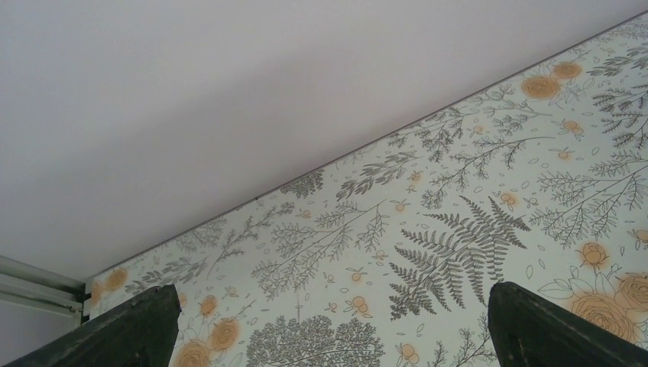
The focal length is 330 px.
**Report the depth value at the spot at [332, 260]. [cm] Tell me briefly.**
The spot at [332, 260] has a depth from the camera of 34.7 cm.

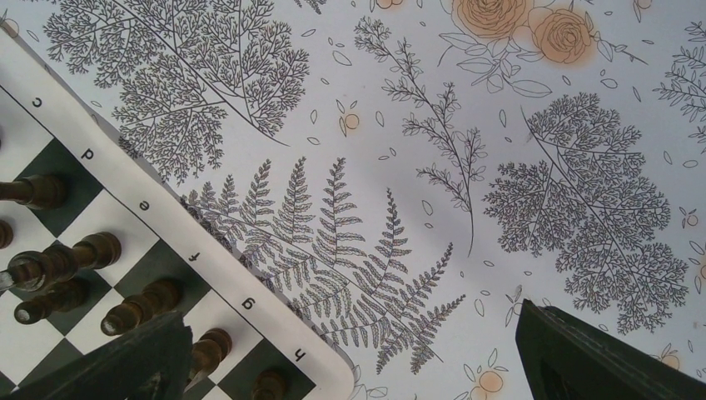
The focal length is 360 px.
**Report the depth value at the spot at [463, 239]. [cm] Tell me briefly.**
The spot at [463, 239] has a depth from the camera of 18.5 cm.

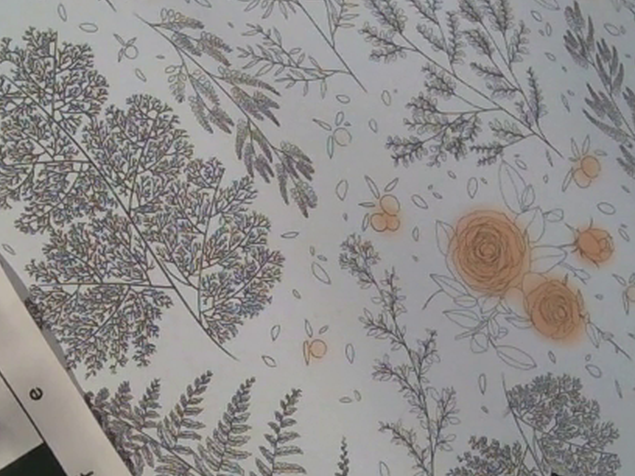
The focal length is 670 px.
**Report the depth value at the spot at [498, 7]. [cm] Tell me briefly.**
The spot at [498, 7] has a depth from the camera of 34.4 cm.

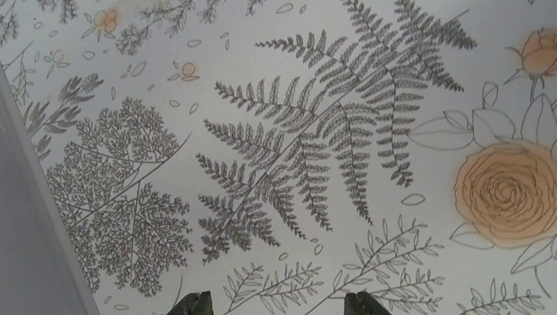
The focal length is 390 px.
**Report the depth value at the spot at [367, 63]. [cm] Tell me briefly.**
The spot at [367, 63] has a depth from the camera of 17.7 cm.

